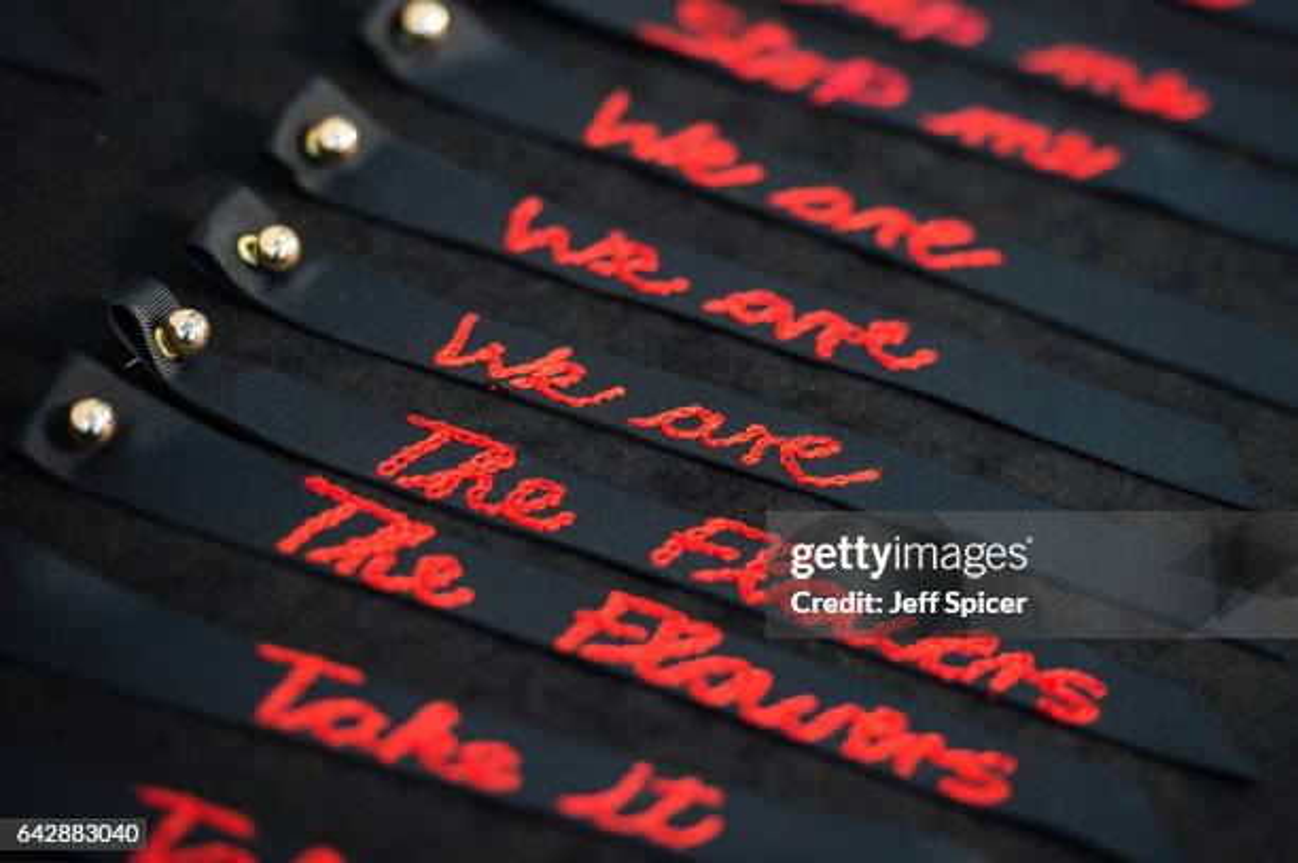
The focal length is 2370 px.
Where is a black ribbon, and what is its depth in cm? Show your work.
Location: (616, 526)
Endpoints: (124, 340), (1243, 764)
Apparent span = sqrt((1243 - 124)**2 + (764 - 340)**2) = 1197 px
Physical span ~ 20.0 cm
Distance = focal length * physical span / apparent span = 2370 * 20.0 / 1197 = 39.6 cm
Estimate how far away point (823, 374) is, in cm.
41.8
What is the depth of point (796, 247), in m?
0.435
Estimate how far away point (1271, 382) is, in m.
0.426
